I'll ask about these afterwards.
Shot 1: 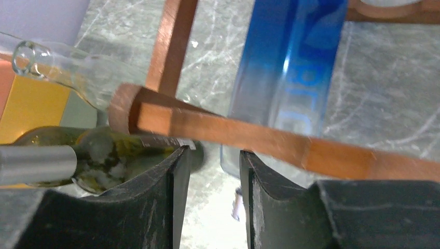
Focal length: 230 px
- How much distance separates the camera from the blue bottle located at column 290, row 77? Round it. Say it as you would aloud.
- seven inches
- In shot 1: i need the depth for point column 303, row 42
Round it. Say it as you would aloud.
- seven inches
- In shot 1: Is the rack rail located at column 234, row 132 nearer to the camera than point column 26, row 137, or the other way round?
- the rack rail located at column 234, row 132
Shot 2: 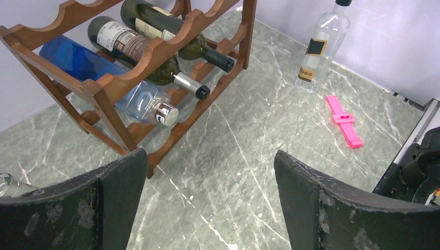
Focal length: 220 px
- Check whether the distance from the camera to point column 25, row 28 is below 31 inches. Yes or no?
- yes
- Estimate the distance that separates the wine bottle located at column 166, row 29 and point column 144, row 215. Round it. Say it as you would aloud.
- fifteen inches
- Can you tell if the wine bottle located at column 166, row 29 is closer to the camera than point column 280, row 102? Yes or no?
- yes
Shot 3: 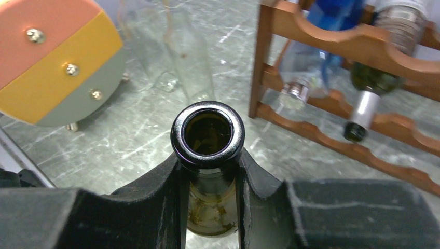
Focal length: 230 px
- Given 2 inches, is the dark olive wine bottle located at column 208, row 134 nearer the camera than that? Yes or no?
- no
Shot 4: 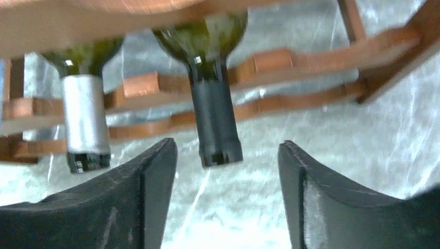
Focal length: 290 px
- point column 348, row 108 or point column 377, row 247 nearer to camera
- point column 377, row 247
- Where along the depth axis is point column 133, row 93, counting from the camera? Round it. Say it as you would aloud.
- eight inches
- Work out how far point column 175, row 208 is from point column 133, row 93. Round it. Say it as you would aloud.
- seven inches
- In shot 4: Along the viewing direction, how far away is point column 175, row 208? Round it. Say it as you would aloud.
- thirteen inches
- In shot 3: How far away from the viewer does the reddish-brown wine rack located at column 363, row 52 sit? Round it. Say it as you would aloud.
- nine inches
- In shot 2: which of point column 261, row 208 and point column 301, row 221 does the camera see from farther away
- point column 261, row 208
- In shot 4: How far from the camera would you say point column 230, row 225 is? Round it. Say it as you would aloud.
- thirteen inches
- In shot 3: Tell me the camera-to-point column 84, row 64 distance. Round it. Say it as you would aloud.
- sixteen inches
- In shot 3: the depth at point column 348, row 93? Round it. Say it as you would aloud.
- nineteen inches
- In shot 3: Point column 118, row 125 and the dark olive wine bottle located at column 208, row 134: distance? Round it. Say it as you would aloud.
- seventeen inches
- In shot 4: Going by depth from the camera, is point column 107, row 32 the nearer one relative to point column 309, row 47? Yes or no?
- yes
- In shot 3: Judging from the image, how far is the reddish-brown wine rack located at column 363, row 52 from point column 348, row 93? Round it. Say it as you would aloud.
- eleven inches
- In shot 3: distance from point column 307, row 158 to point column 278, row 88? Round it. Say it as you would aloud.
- six inches
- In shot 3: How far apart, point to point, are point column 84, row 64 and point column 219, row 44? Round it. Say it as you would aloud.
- twelve inches
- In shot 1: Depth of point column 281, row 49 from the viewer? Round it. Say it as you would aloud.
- seven inches
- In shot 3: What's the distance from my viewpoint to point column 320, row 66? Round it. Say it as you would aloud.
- twelve inches
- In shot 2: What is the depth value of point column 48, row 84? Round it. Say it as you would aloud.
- sixteen inches
